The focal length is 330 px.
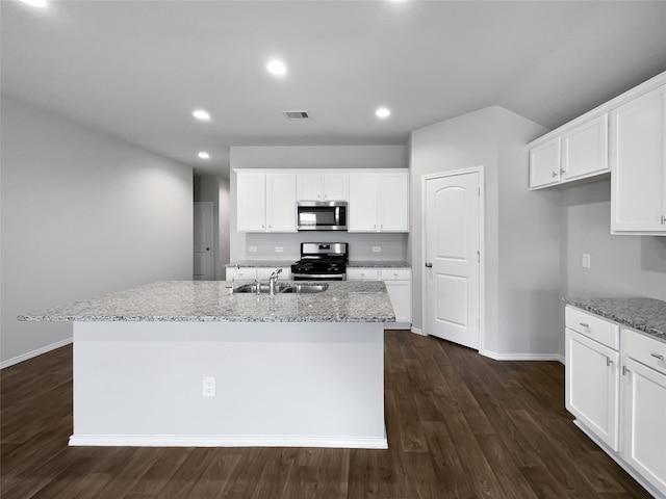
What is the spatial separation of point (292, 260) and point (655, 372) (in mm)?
4272

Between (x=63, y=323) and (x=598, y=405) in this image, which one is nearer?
(x=598, y=405)

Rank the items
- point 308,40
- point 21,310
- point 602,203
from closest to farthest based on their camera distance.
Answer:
point 308,40 < point 602,203 < point 21,310

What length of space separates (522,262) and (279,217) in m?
3.18

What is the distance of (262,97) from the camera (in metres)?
3.43

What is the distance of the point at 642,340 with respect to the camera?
1.71 m

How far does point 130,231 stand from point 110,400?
3.72 meters

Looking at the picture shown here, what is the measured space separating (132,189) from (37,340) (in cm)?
249

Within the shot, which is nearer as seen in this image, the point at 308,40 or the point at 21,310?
the point at 308,40

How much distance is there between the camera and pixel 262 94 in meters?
3.35

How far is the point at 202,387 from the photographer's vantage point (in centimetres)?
212

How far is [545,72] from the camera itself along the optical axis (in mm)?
2771

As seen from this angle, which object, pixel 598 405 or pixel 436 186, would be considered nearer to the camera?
pixel 598 405

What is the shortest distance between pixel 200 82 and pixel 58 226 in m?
2.51

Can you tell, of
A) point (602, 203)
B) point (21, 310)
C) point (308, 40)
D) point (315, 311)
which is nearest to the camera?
point (315, 311)

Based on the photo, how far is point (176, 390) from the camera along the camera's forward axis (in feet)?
6.95

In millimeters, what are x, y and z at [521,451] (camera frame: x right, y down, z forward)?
(1168, 1251, 2064)

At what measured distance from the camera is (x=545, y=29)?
229 centimetres

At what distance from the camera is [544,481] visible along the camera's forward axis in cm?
181

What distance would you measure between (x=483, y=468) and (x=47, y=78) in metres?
4.57

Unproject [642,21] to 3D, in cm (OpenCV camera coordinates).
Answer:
(187, -138, 202)

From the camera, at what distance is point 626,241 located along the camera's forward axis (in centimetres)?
257

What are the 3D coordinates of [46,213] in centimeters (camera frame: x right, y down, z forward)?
(-325, -41, 378)
